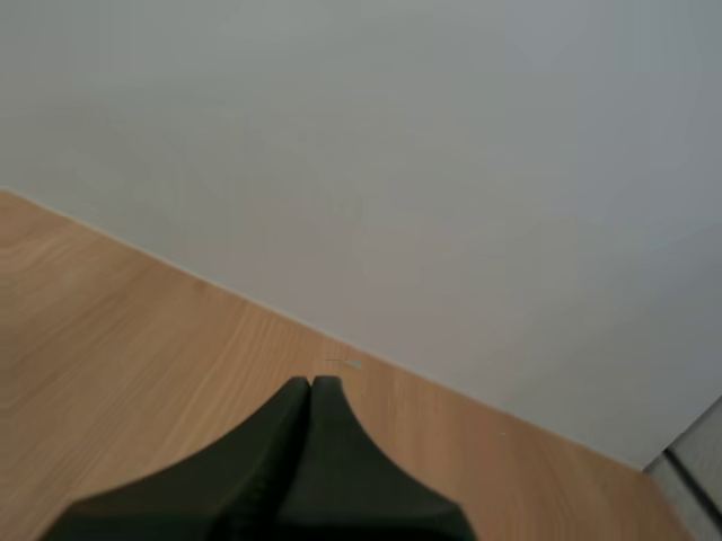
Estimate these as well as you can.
I'd like to know the distance between the surface at x=693, y=357 and the surface at x=646, y=52.
(a) 30 cm
(b) 15 cm

(a) 30 cm

What's the distance from my viewpoint to the surface at x=646, y=52?
(a) 32 cm
(b) 46 cm
(c) 16 cm
(d) 23 cm

(a) 32 cm

Estimate the camera's range to the surface at x=693, y=357.
(a) 83 cm
(b) 43 cm

(b) 43 cm

From the camera's point of view, how much farther is the surface at x=254, y=225 than the surface at x=160, y=417?
(a) 20 cm
(b) 12 cm
(c) 34 cm
(d) 8 cm

(b) 12 cm

What's the distance to the surface at x=313, y=215 from the camera position?
(a) 40 cm
(b) 20 cm

(a) 40 cm

Looking at this photo, what's the depth of the surface at x=16, y=177?
(a) 144 cm
(b) 41 cm
(c) 270 cm
(d) 76 cm

(b) 41 cm

how far the surface at x=16, y=177 from the surface at x=254, y=225
(a) 51 cm
(b) 23 cm
(c) 34 cm
(d) 75 cm

(b) 23 cm

